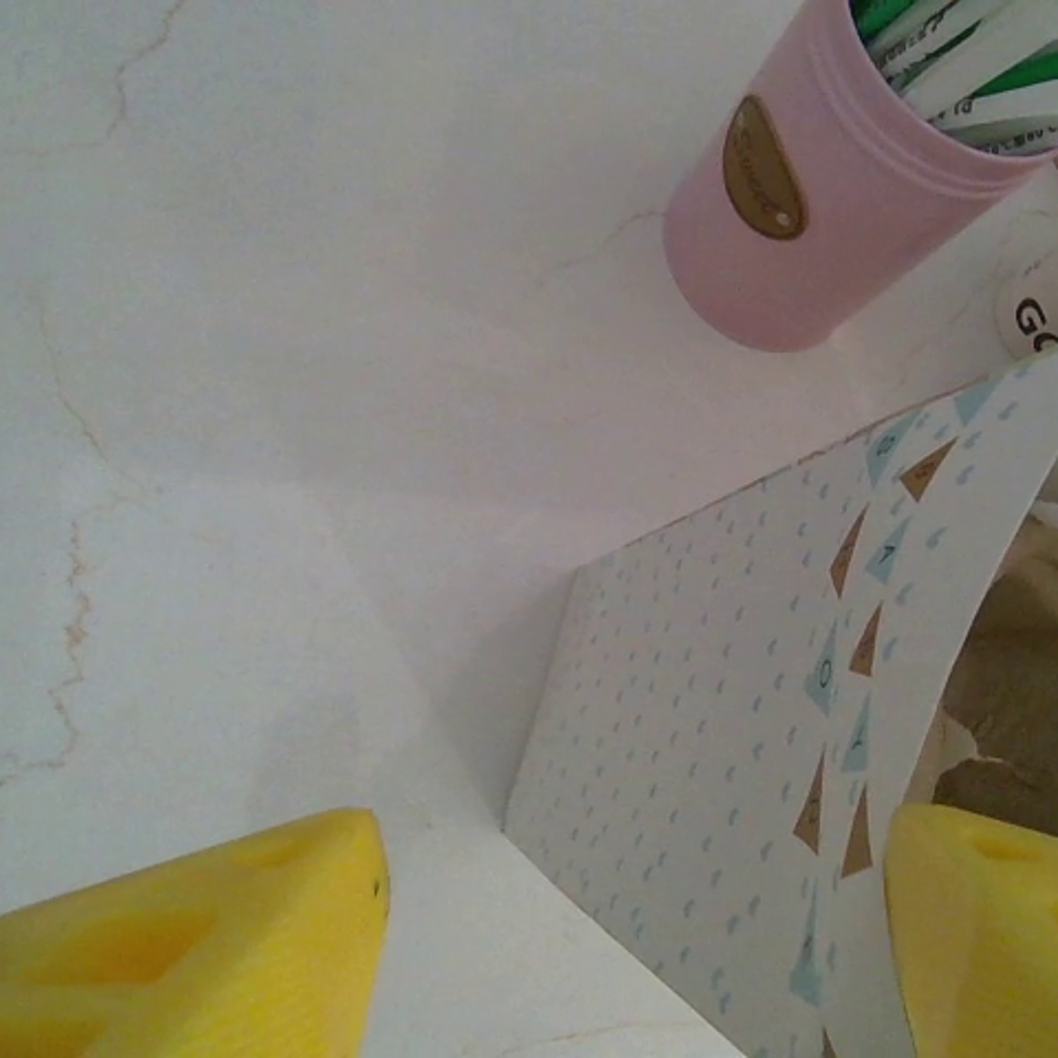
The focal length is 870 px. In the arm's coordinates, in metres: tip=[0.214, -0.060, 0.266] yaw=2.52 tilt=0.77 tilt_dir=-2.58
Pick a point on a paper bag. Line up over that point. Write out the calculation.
Paper bag: at (754, 662)
Spot straight below the gripper: (405, 785)
Gap right in the image ≈ 0.045 m
Gap up in the image ≈ 0.027 m
Image right, in the arm's axes = (cos(yaw), sin(yaw)) = (cos(2.52), sin(2.52)) = (-0.813, 0.582)
Image up, in the arm's axes = (-sin(yaw), cos(yaw)) = (-0.582, -0.813)
Move = gap right · image right + gap up · image up = 0.045 · (-0.813, 0.582) + 0.027 · (-0.582, -0.813) = (-0.052, 0.004) m
Target = tip + move = (0.214, -0.060) + (-0.052, 0.004) = (0.162, -0.056) m
Length of the move = √((-0.052)² + 0.004²) = 0.052 m
Lined up before the move (within 0.02 m)? 0.052 ≥ 0.02, so no
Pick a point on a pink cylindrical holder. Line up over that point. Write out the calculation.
Pink cylindrical holder: at (827, 188)
Spot straight below the gripper: (405, 785)
Gap right in the image ≈ 0.128 m
Gap up in the image ≈ 0.207 m
Image right, in the arm's axes = (cos(yaw), sin(yaw)) = (cos(2.52), sin(2.52)) = (-0.813, 0.582)
Image up, in the arm's axes = (-sin(yaw), cos(yaw)) = (-0.582, -0.813)
Move = gap right · image right + gap up · image up = 0.128 · (-0.813, 0.582) + 0.207 · (-0.582, -0.813) = (-0.225, -0.094) m
Target = tip + move = (0.214, -0.060) + (-0.225, -0.094) = (-0.011, -0.154) m
Length of the move = √((-0.225)² + (-0.094)²) = 0.244 m
Lined up before the move (within 0.02 m)? 0.244 ≥ 0.02, so no
